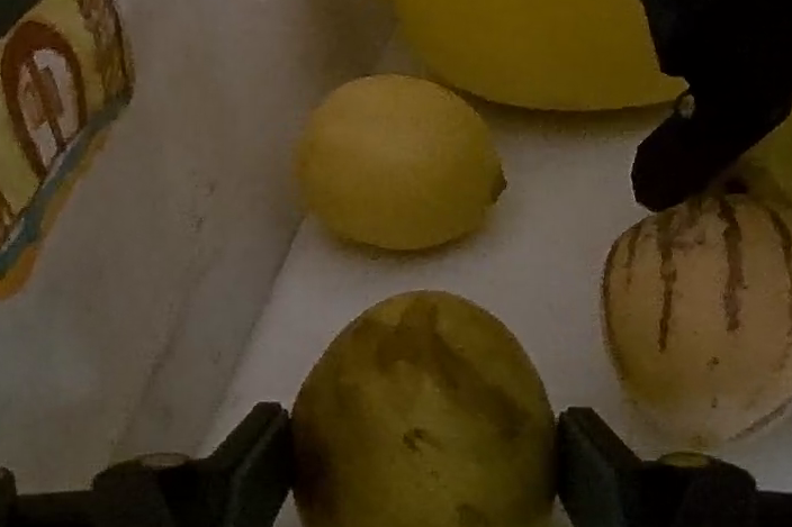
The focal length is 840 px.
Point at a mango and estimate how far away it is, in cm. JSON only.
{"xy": [424, 455], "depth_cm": 13.0}
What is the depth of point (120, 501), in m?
0.092
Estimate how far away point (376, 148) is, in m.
0.235
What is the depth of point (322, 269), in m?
0.258
